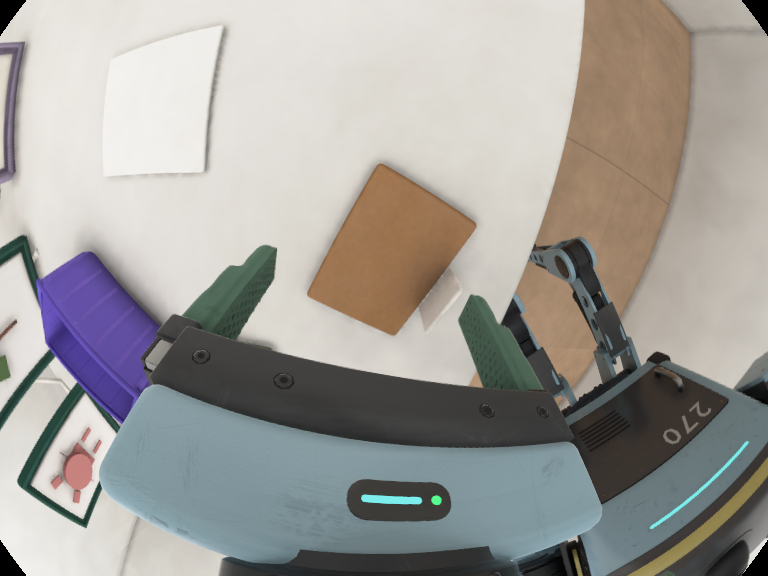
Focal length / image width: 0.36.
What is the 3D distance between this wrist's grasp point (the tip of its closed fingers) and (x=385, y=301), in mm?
108

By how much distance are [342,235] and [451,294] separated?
0.101m

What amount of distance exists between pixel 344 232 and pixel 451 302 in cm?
10.4

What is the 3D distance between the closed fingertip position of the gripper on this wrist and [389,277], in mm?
96

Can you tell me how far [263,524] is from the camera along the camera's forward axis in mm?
28

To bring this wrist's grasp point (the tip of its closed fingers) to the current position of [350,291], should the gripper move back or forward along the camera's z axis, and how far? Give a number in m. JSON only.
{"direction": "forward", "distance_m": 0.101}

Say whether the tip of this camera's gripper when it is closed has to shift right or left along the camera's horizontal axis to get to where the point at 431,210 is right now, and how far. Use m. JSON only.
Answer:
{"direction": "right", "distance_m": 0.045}

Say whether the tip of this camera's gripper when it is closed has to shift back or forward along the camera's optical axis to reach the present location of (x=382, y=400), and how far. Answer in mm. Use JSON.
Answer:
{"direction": "back", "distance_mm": 94}

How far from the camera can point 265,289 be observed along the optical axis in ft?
0.433

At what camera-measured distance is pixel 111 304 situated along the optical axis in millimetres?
222

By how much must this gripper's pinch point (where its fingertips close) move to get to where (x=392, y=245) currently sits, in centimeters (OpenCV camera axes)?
(1.3, -3.5, 7.9)

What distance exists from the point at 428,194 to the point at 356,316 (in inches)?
5.22

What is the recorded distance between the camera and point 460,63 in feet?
0.533

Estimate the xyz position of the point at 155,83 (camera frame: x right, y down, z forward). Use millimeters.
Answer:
(-212, -190, 142)

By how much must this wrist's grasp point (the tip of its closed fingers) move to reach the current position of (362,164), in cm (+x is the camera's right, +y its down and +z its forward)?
(-1.1, -9.7, 5.3)

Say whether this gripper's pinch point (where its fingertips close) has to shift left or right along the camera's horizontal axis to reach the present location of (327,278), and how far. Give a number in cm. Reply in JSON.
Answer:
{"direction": "left", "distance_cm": 4.5}

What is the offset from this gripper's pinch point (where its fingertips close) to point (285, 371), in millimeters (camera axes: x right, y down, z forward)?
(-16, 20, -94)

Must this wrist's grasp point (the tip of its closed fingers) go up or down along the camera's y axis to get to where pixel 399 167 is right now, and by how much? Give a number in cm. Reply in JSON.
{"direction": "up", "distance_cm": 9.5}

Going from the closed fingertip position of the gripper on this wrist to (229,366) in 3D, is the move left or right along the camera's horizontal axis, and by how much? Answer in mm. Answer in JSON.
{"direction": "left", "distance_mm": 29}

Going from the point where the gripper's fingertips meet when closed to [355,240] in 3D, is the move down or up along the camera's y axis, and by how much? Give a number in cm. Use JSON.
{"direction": "up", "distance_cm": 3.9}
